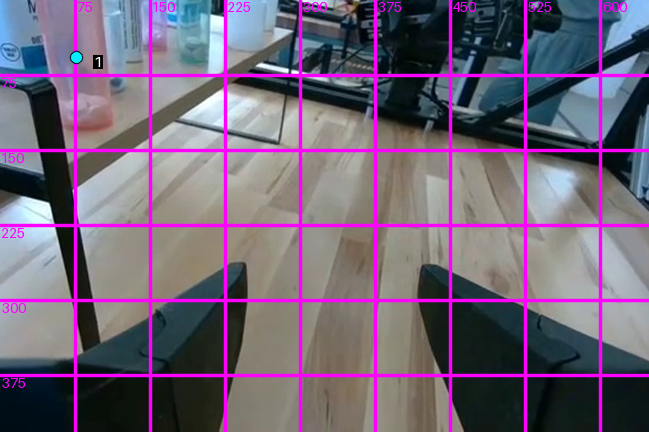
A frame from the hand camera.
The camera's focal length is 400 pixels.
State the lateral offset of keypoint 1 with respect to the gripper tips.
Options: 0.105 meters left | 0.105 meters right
0.105 meters left
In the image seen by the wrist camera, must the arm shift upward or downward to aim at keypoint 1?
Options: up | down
up
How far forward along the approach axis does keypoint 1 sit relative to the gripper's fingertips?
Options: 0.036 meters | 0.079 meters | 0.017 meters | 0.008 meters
0.079 meters
